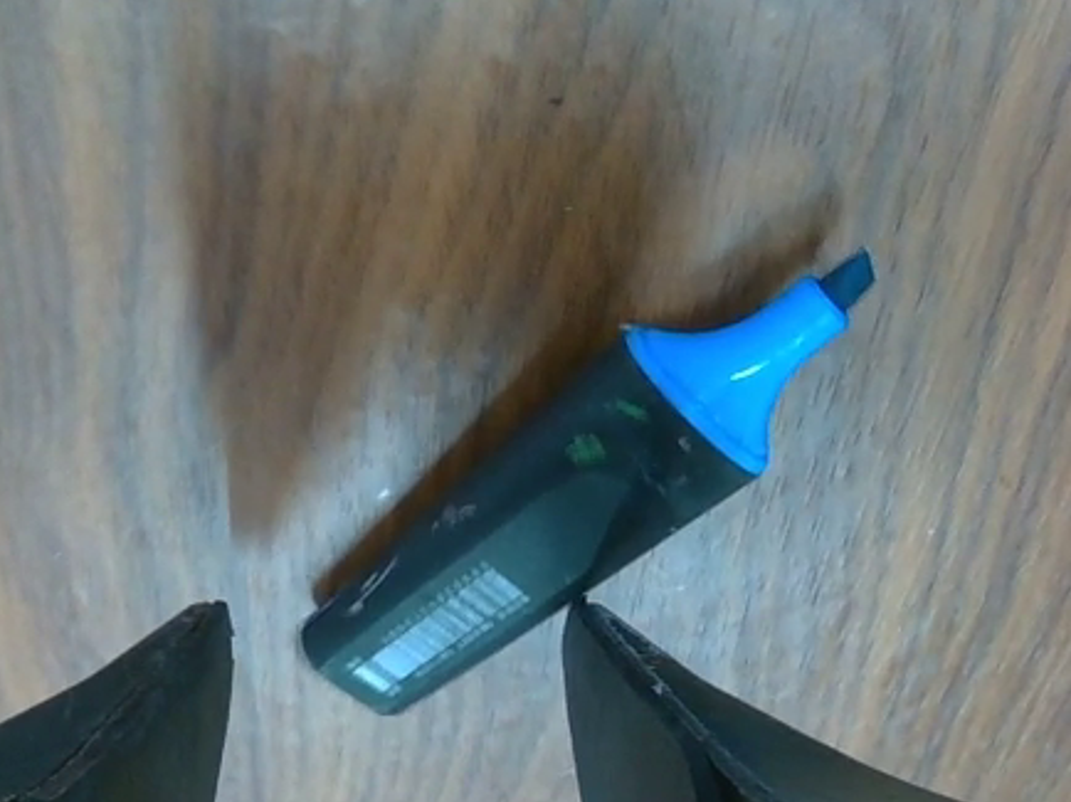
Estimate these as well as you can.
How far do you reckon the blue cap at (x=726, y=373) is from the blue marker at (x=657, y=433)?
1.1 centimeters
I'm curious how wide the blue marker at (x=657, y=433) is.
2.5 centimeters
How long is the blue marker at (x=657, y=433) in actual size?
9.8 centimeters
